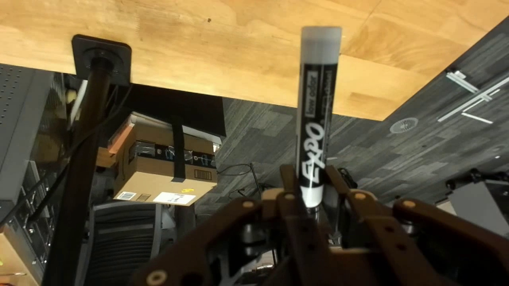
- check: width of the marker at (320, 41) < 30 millimetres? True or false?
- true
- Okay, and how long is the marker at (320, 41)?
- 90 millimetres
